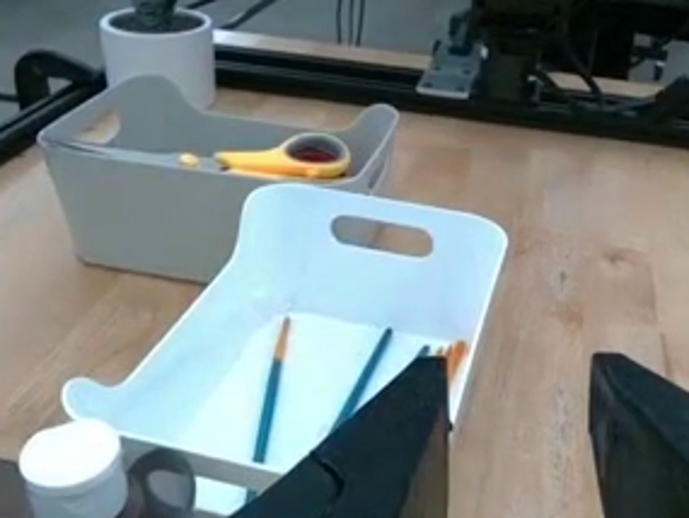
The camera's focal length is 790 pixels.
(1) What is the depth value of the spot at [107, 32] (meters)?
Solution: approx. 0.694 m
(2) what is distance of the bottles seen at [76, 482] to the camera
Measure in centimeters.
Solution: approx. 22.8 cm
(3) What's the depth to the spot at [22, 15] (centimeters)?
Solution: approx. 389.2 cm
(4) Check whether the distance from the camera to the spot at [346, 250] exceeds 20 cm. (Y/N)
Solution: Y
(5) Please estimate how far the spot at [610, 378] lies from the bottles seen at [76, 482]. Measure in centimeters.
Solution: approx. 17.8 cm
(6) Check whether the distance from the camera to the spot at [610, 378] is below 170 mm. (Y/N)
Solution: Y
